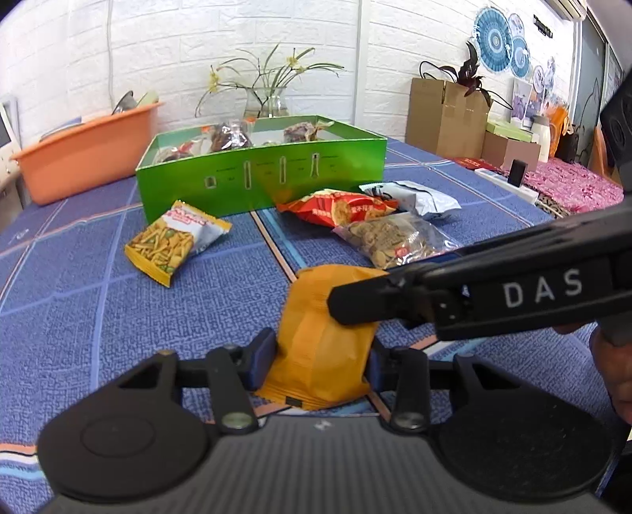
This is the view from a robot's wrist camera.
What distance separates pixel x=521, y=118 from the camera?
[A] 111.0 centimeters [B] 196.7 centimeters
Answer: A
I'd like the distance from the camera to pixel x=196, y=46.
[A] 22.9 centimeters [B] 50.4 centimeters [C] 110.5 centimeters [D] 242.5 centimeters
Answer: B
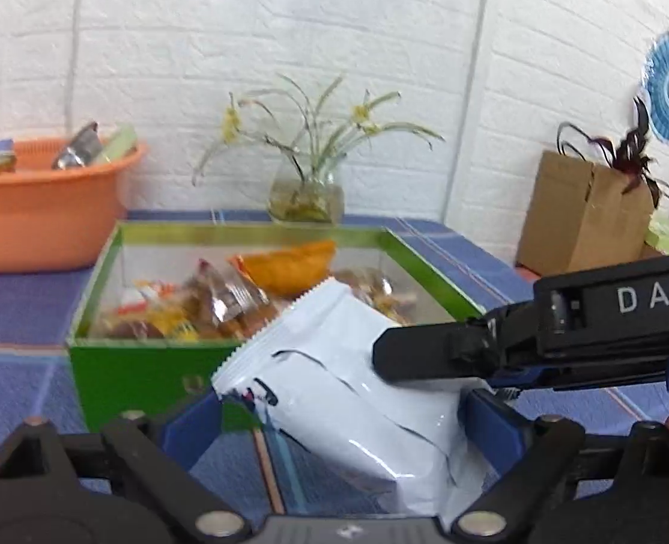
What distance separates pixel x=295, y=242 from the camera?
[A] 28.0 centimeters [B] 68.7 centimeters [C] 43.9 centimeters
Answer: C
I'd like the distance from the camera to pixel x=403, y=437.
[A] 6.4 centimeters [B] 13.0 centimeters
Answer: B
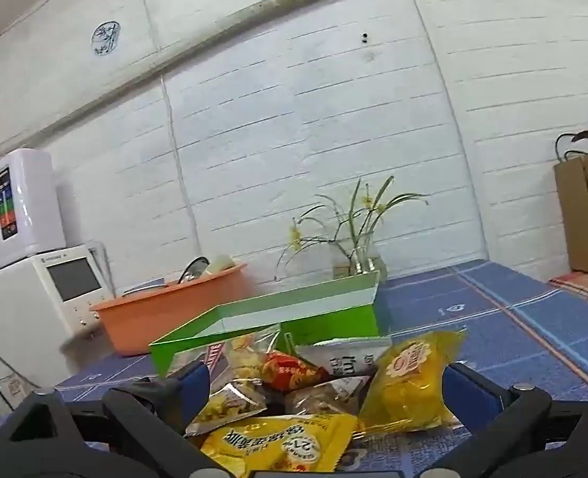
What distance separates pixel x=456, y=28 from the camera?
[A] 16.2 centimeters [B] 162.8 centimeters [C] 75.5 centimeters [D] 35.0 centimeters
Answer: C
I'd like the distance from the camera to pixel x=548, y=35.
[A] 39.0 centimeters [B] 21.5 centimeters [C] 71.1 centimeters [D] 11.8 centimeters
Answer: C
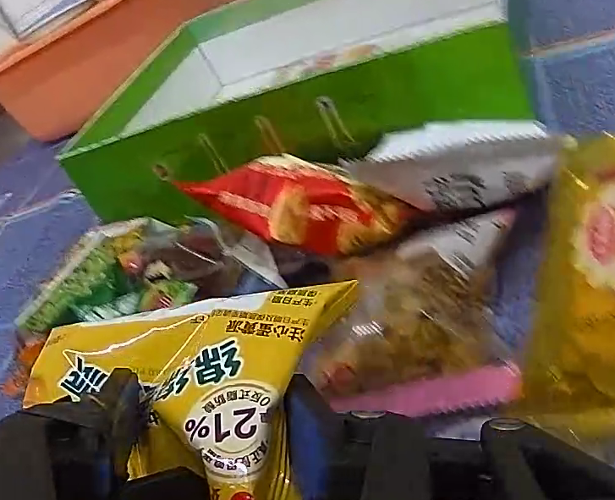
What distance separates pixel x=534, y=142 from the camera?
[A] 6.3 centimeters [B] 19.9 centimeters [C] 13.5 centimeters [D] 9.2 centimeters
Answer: B
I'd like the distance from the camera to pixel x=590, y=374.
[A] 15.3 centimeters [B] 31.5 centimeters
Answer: A
